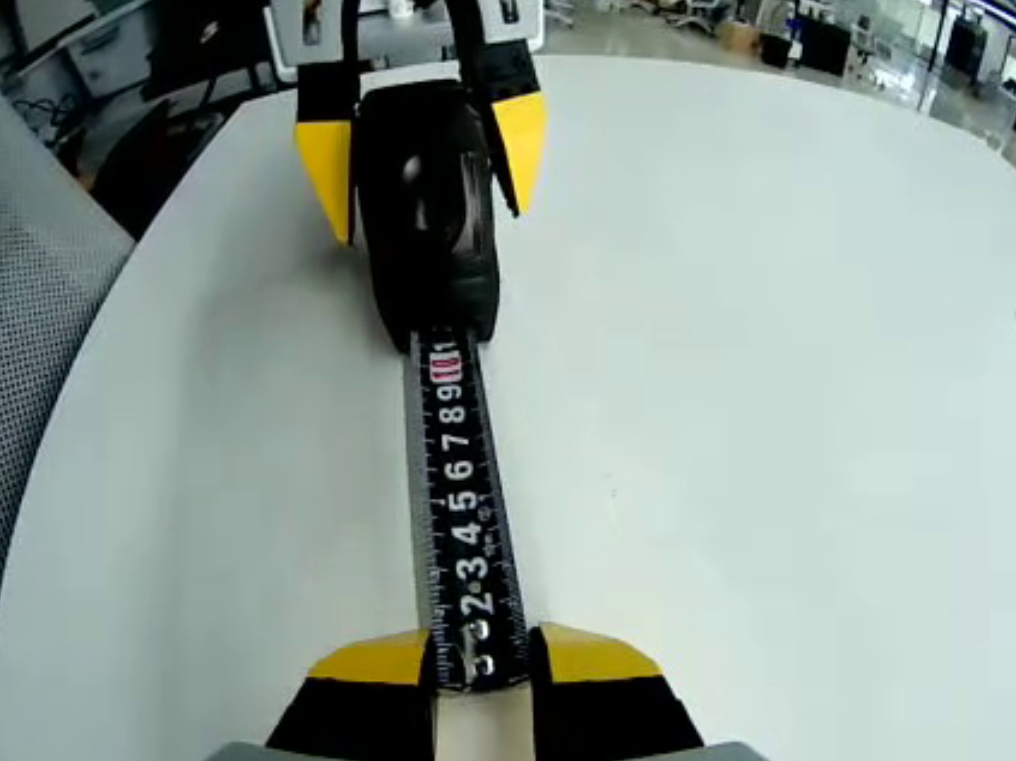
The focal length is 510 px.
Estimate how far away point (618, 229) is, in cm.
23.6
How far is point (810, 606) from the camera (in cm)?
11.9
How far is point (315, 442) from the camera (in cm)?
16.8
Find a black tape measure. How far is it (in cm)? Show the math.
Position in the image: (459, 500)
Edge pixels: (414, 517), (502, 503)
Size in pixels = √((502 - 414)² + (517 - 503)²) = 89 px
Physical size ≈ 2.4 cm
Distance = focal length × physical size / size in pixels = 510 × 2.4 / 89 = 13.8 cm
